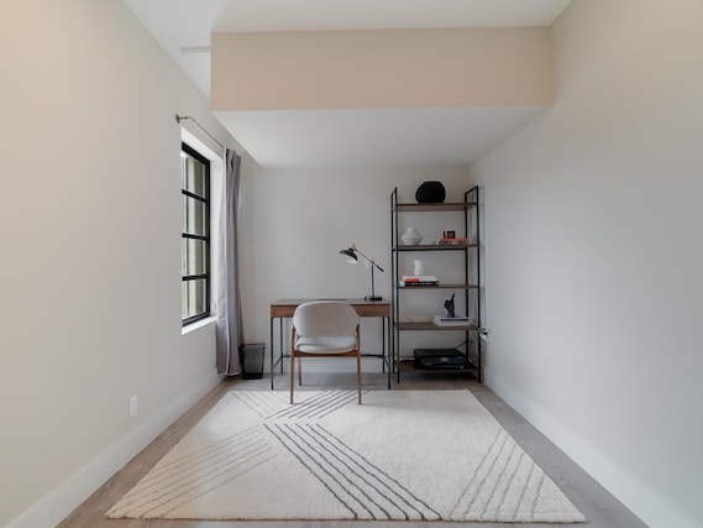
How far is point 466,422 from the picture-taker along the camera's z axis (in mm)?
2490

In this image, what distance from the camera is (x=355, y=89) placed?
2.21m

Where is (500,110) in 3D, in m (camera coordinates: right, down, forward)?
(0.91, -0.93, 2.29)

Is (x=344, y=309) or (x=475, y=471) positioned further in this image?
(x=344, y=309)

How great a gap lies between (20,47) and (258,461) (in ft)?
6.89

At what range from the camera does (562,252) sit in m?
2.12

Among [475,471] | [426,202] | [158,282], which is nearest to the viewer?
[475,471]

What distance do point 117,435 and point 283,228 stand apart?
2.31 m

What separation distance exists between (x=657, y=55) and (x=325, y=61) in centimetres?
159

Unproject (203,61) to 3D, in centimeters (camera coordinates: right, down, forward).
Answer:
(-101, -138, 252)

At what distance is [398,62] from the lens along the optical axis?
2.22m

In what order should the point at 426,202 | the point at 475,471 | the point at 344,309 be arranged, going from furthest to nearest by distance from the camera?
the point at 426,202 > the point at 344,309 > the point at 475,471

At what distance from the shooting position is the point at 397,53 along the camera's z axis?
2.22 metres

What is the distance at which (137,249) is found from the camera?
210cm

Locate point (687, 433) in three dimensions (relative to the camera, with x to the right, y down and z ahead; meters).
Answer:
(1.21, 0.61, 1.36)

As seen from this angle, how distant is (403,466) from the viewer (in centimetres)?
194

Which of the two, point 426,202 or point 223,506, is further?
point 426,202

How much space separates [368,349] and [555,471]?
2.08 meters

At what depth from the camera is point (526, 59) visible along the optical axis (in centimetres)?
223

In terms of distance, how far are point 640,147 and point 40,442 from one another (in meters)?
2.70

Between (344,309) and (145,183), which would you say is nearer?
(145,183)

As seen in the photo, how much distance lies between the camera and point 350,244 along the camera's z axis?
3.78 meters

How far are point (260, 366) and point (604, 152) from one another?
310 centimetres
